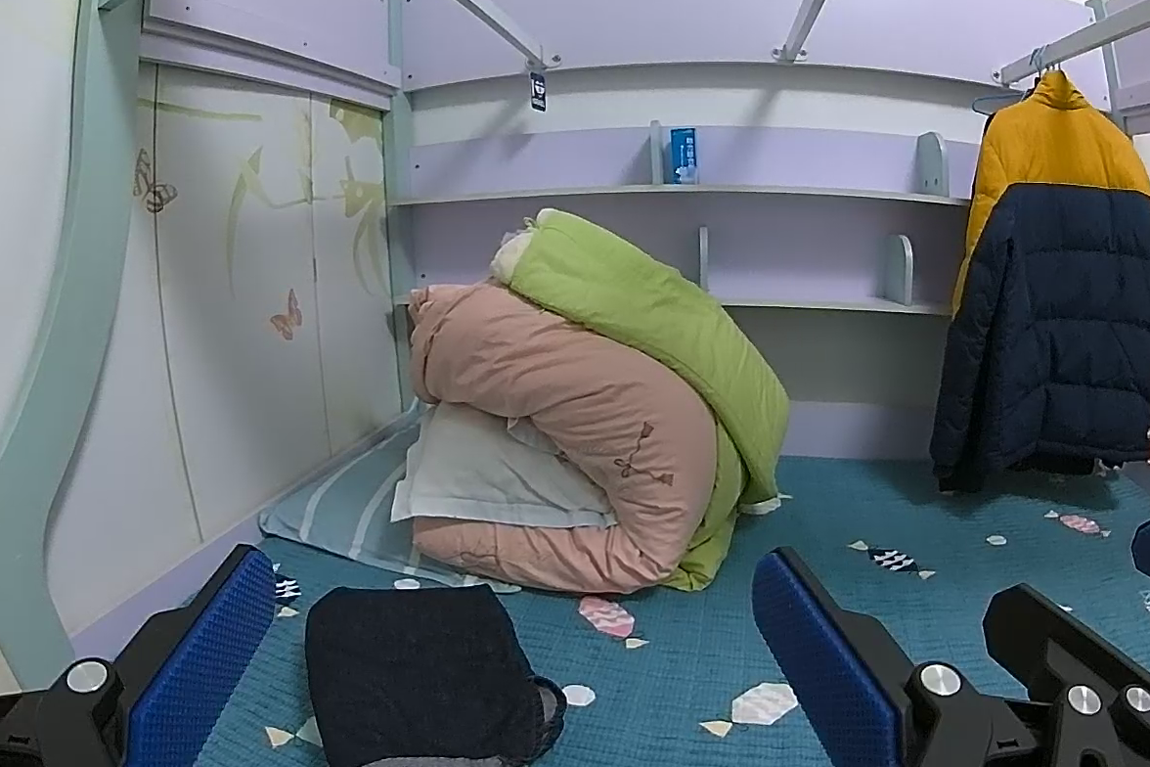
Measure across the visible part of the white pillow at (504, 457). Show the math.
Actual size: about 16.5 cm
Edge pixels: (501, 524), (506, 420)
Apparent size = sqrt((506 - 501)^2 + (524 - 420)^2) = 104 px
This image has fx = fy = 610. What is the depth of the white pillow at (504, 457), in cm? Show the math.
Distance = focal length * actual size / apparent size = 610 * 16.5 / 104 = 96.8 cm
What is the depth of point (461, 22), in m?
1.292
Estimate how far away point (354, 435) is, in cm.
133.7
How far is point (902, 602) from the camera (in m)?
0.752
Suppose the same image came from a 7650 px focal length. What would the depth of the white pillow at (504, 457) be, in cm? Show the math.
Distance = focal length * actual size / apparent size = 7650 * 16.5 / 104 = 1213.7 cm
